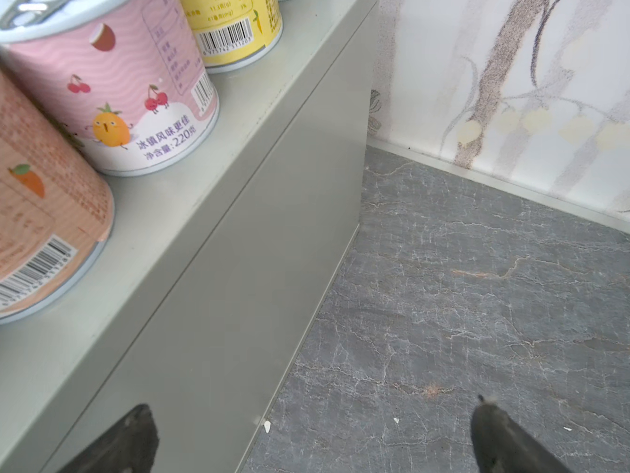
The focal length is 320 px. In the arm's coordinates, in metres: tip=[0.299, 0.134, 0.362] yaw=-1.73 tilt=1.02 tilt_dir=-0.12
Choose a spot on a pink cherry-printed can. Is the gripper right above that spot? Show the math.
Pink cherry-printed can: at (88, 32)
Spot straight below the gripper: (332, 445)
Offset right in the picture ≈ -0.067 m
Offset up in the picture ≈ 0.101 m
Picture right, in the arm's axes = (cos(yaw), sin(yaw)) = (cos(-1.73), sin(-1.73)) = (-0.159, -0.987)
Picture up, in the arm's axes = (-sin(yaw), cos(yaw)) = (0.987, -0.159)
Move = offset right · picture right + offset up · picture up = -0.067 · (-0.159, -0.987) + 0.101 · (0.987, -0.159) = (0.110, 0.050) m
New position = tip + move = (0.299, 0.134) + (0.110, 0.050) = (0.409, 0.184) m
Length of the move = √(0.110² + 0.050²) = 0.121 m
Lined up (within 0.02 m)? 0.121 ≥ 0.02, so no
